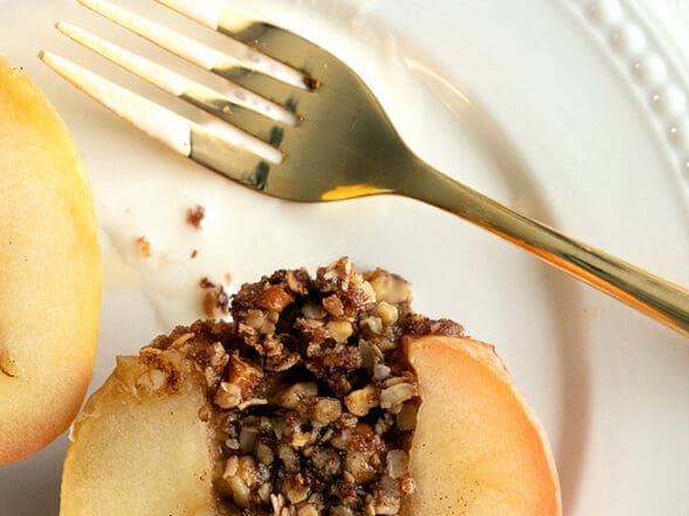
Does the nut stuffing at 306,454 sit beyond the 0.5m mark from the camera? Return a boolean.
false
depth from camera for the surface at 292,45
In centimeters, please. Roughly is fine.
Estimated at 29cm.
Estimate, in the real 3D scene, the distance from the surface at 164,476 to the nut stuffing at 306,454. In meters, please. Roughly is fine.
Looks like 0.02m.
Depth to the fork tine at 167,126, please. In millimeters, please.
It's roughly 289mm from the lens.
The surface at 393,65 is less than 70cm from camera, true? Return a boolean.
true
